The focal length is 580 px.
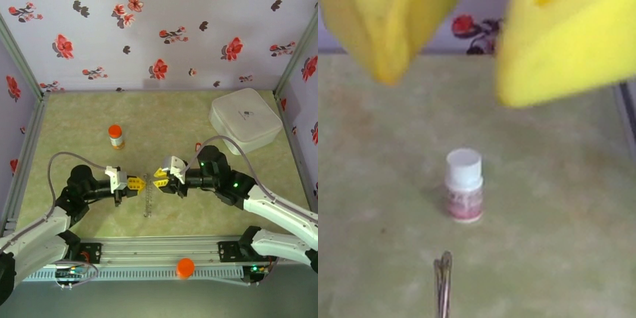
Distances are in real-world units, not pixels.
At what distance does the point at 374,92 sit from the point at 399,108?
0.163ft

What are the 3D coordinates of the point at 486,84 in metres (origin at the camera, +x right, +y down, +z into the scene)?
(0.010, -0.083, 0.648)

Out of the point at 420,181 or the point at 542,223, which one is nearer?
the point at 542,223

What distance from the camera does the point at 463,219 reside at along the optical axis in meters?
0.441

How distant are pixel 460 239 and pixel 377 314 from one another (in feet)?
0.291

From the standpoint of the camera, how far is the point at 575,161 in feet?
1.684

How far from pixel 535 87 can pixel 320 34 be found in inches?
28.84

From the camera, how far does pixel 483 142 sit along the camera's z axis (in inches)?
21.34

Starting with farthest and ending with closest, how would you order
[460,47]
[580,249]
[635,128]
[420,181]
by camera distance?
[460,47], [635,128], [420,181], [580,249]

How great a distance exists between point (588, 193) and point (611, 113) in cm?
14.1

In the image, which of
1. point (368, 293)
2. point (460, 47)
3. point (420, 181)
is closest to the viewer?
point (368, 293)

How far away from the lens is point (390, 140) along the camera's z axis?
546 millimetres

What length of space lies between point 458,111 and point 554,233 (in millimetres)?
207

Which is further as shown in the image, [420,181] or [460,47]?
[460,47]

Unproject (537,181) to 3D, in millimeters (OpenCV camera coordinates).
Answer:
(50, 19, 485)

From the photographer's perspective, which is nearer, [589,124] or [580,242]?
[580,242]

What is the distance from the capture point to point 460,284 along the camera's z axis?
1.267 feet

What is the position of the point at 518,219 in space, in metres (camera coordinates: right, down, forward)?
(0.031, 0.046, 0.444)

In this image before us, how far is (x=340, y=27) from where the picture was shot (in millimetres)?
106

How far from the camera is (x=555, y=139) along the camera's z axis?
0.546 m

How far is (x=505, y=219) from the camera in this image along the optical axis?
1.457 ft

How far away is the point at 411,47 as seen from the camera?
110 mm

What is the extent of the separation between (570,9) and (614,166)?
16.77 inches
